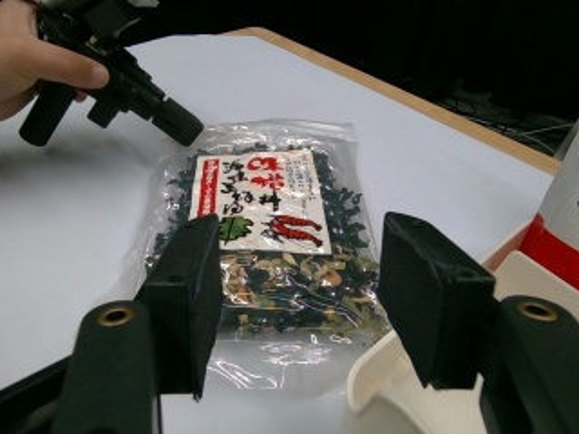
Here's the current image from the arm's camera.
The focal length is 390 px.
Figure out whether the spot at pixel [82, 234] or the spot at pixel [523, 163] is nearer the camera. Reply in plain English.
Answer:
The spot at pixel [82, 234] is in front.
Can you tell how far the spot at pixel [174, 283] is from the camera? Reply in plain English.
Answer:
The depth is 0.069 meters.
camera to the spot at pixel [552, 351] distance pls
Reply in plain English.
Answer:
The depth is 0.059 meters.
Need depth of the spot at pixel [190, 170] from the camera. Reply in plain English.
Answer:
0.329 meters from the camera.
depth check: the spot at pixel [239, 118] vs the spot at pixel [20, 18], which is farther
Reply in plain English.
Answer:
The spot at pixel [239, 118] is the more distant one.
